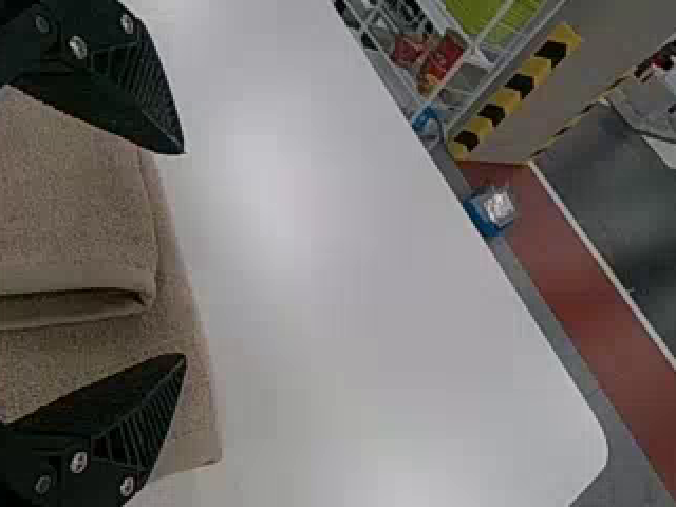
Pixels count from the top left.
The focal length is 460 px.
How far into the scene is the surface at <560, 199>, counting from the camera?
Its depth is about 312.0 cm.

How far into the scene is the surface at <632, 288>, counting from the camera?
Its depth is about 293.4 cm.

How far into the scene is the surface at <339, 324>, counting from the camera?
Its depth is about 36.8 cm.

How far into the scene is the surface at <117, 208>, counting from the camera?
Its depth is about 28.5 cm.

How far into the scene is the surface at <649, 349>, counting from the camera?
Its depth is about 257.6 cm.

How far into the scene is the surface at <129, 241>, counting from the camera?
Its depth is about 27.5 cm.

